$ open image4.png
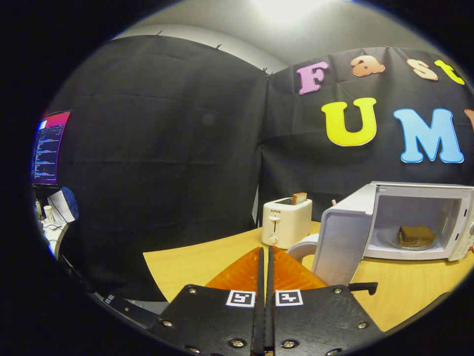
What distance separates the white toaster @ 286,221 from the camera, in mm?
444 mm
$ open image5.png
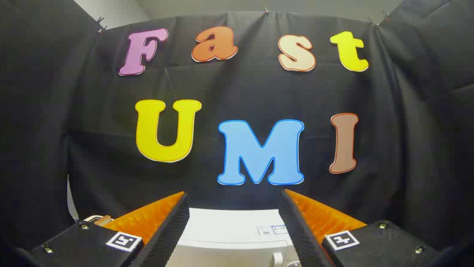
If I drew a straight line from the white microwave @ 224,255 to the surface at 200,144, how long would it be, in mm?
500 mm
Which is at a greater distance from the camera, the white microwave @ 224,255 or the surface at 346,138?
The surface at 346,138
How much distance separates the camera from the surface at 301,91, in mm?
780 mm
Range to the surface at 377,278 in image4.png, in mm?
183 mm
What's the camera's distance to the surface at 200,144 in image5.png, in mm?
770 mm
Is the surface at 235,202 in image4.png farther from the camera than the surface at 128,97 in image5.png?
Yes
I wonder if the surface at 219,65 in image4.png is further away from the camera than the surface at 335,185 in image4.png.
Yes
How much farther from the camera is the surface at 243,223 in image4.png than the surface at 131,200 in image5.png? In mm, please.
249 mm
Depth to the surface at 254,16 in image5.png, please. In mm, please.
870 mm
